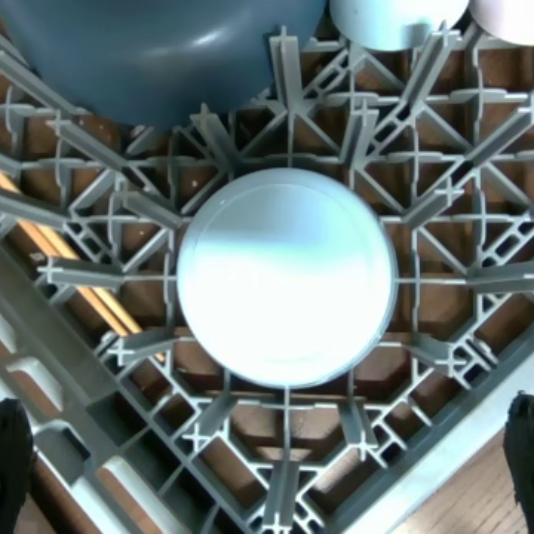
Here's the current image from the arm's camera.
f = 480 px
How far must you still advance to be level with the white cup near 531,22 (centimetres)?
20.4 centimetres

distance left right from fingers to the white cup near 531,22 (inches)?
Right 5.5 inches

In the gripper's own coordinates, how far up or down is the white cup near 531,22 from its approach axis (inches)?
Up 3.3 inches

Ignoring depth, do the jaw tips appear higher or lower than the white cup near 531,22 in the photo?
Lower

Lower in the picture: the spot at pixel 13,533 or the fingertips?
The spot at pixel 13,533

